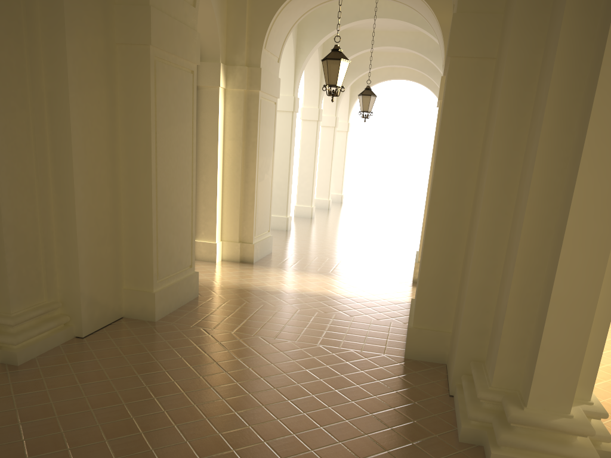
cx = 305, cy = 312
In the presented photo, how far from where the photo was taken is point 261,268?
11.2 metres

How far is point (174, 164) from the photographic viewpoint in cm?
746

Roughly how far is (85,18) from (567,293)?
5.81m

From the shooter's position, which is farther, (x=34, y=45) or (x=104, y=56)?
(x=104, y=56)

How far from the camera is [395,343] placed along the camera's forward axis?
7293 millimetres

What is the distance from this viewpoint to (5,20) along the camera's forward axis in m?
5.23

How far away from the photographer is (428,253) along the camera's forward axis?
6386mm

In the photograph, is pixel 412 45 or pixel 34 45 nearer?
pixel 34 45

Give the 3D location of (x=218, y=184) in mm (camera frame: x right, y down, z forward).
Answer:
(-1840, -2690, 10996)

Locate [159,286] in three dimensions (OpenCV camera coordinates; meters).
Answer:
(-2.10, -0.37, 7.51)

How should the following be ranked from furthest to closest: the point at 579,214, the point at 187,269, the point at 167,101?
the point at 187,269, the point at 167,101, the point at 579,214

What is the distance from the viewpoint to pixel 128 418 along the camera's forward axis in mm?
4806

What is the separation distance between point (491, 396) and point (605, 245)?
160 cm

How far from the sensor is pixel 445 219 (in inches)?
245

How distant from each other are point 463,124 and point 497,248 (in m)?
1.63

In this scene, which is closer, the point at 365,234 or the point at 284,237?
the point at 284,237

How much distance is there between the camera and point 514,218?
4840 millimetres

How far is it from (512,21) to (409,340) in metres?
3.61

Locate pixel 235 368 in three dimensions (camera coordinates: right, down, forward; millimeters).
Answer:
(-808, 651, 6076)

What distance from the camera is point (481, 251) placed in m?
5.29

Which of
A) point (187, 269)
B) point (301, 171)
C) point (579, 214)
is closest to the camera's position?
point (579, 214)

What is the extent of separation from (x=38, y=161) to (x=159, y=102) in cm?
179

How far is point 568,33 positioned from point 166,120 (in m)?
4.99
